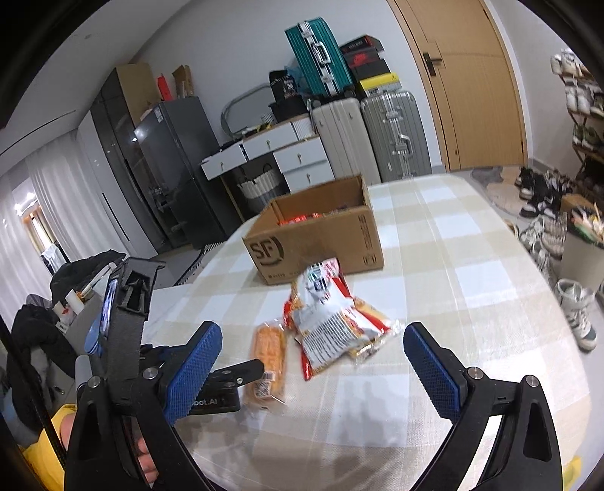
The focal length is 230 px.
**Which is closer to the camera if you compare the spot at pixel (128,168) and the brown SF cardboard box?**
the brown SF cardboard box

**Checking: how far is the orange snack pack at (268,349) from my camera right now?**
24.8 centimeters

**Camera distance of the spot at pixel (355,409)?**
19.2 centimeters

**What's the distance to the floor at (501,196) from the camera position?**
114.7 centimeters

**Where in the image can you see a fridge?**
(170,169)

